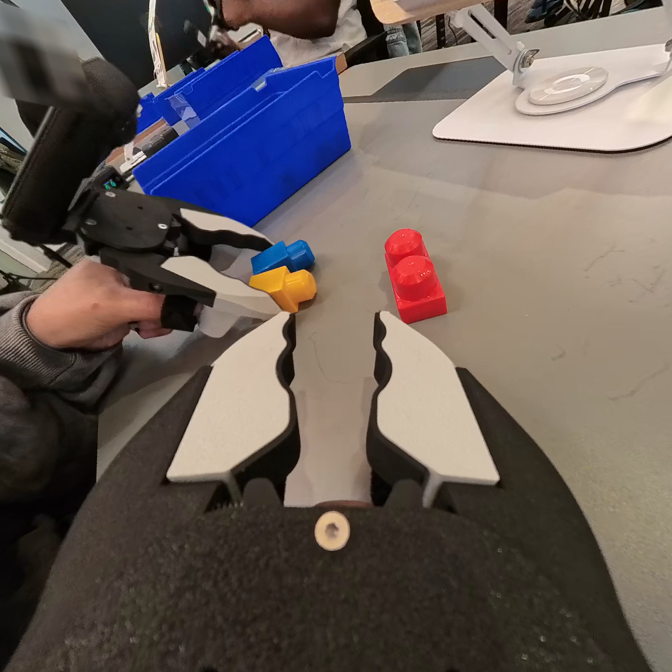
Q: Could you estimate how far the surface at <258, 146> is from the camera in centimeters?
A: 34.5
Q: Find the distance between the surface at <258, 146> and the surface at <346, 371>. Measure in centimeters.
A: 31.3
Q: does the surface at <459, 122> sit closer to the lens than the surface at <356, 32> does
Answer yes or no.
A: yes
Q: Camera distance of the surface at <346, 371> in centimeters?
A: 20.2
